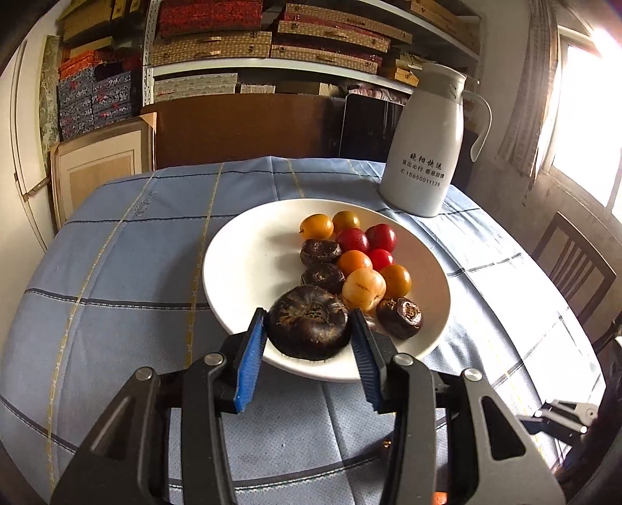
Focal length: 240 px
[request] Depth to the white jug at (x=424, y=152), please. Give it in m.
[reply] 0.353
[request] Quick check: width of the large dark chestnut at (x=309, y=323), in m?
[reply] 0.038
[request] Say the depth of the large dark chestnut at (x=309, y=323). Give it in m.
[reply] 0.104
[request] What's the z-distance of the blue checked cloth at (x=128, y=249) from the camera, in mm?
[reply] 254
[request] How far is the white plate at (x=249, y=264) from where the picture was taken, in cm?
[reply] 25.1
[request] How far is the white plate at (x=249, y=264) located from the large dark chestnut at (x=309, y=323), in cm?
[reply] 16.1
